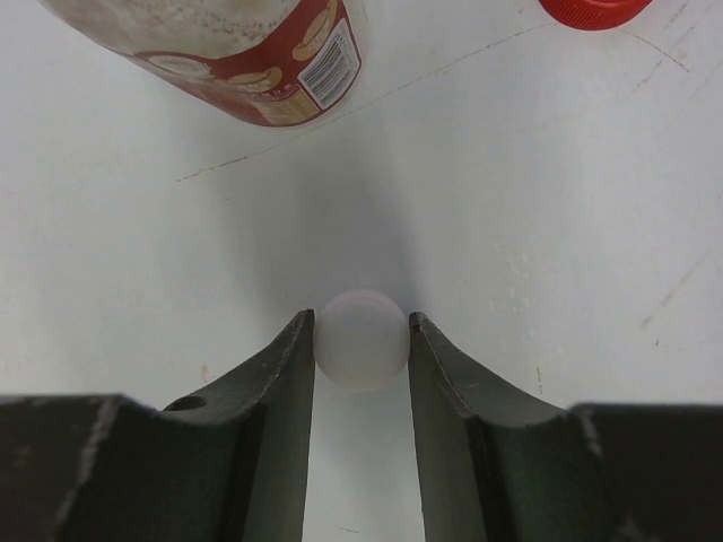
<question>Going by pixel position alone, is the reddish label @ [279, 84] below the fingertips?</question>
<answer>No.</answer>
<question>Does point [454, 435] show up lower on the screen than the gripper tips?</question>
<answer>Yes.</answer>
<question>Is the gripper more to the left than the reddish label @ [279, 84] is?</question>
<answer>No.</answer>
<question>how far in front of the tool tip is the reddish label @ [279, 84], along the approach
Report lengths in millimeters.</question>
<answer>21 millimeters.</answer>
